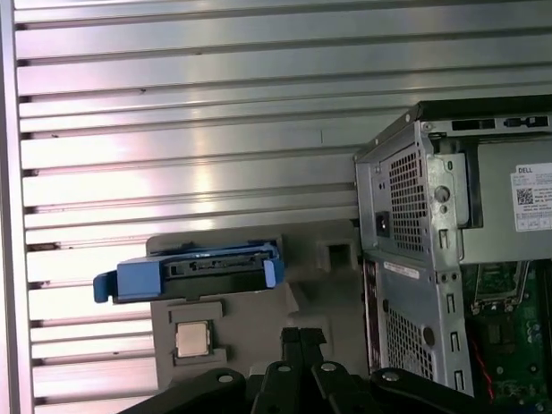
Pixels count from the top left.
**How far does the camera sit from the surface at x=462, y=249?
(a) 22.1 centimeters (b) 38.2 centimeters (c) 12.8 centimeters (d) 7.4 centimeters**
a

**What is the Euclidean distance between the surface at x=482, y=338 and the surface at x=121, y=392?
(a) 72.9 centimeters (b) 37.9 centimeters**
b

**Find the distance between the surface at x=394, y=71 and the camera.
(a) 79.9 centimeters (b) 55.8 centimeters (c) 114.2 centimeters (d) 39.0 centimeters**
d

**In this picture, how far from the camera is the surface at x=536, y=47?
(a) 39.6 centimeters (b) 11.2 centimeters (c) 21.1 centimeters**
a

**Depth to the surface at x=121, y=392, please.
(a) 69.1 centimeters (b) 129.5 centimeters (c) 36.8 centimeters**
c

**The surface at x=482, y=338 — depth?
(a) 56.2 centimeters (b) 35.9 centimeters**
b

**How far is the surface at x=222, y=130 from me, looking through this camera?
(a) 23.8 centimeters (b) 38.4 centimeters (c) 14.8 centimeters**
b

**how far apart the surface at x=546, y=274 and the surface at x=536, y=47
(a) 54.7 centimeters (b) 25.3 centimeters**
b

